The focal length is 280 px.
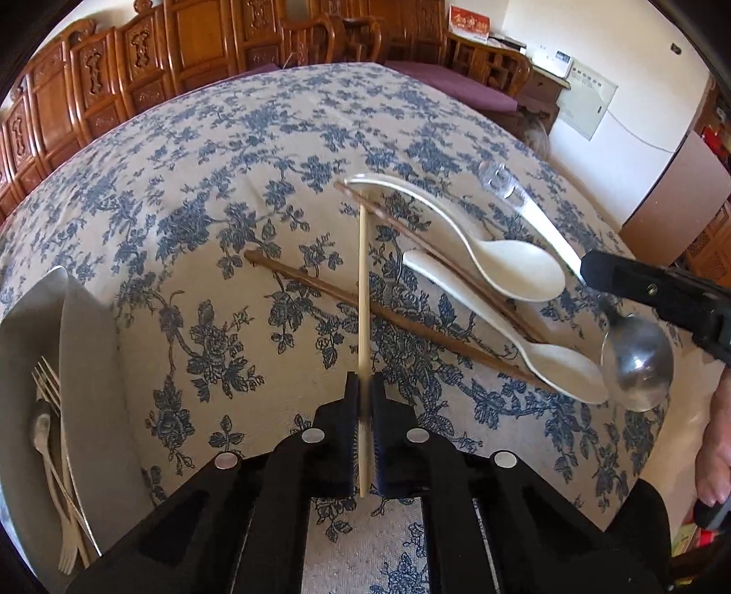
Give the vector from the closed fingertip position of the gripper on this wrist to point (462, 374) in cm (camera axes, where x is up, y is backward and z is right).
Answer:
(0.1, -0.9, 5.1)

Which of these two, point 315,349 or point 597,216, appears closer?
point 315,349

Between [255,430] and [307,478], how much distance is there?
62 mm

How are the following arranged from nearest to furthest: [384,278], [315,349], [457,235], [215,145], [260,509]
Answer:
1. [260,509]
2. [315,349]
3. [384,278]
4. [457,235]
5. [215,145]

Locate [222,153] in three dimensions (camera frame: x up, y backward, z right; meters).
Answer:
(0.159, -0.224, -0.144)

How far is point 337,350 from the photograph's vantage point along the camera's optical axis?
0.461ft

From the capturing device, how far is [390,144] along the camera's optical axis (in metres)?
0.245

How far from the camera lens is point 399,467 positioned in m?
0.071

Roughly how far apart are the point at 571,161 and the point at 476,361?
5.888 feet

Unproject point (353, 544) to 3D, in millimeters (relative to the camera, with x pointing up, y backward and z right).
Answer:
(-106, -95, -5)

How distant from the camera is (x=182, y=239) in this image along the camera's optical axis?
6.52 inches

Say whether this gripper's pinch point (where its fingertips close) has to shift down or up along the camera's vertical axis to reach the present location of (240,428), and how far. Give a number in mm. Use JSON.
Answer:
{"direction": "down", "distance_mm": 21}

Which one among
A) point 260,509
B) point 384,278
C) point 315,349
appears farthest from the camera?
point 384,278

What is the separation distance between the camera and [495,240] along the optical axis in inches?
7.53

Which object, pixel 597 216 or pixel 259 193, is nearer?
pixel 259 193

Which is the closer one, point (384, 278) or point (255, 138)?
point (384, 278)

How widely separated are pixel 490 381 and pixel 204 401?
0.150 metres

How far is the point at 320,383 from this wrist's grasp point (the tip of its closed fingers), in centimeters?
2.2

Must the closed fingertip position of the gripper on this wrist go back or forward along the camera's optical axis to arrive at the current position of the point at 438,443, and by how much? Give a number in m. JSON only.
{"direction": "back", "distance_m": 0.055}

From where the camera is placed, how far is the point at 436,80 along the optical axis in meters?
0.684

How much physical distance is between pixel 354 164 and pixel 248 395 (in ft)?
0.651

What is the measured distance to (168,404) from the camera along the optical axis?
4.57 inches

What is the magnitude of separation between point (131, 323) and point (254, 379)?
0.098 m

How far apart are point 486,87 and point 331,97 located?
928 mm

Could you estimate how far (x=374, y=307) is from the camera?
152 millimetres

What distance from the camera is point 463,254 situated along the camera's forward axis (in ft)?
0.591

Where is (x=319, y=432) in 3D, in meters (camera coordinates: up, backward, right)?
(-0.038, -0.082, -0.014)
